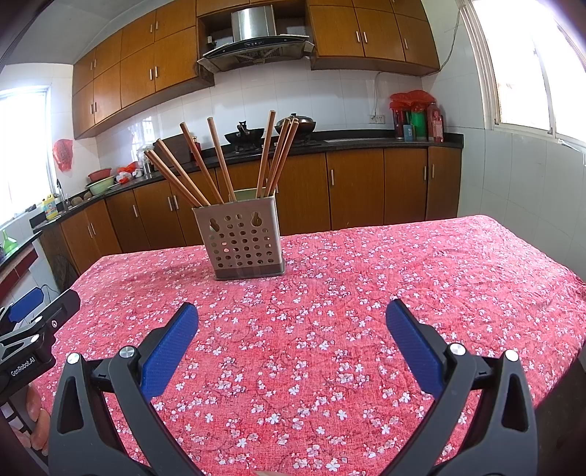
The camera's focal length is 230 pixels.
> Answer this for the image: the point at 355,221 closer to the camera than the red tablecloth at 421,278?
No
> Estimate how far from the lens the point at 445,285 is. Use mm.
297 mm
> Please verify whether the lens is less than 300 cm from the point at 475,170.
Yes
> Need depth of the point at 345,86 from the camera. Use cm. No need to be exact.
168 cm
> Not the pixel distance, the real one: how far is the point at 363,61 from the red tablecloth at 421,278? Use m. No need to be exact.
1.87 m
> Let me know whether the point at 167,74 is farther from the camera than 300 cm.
No
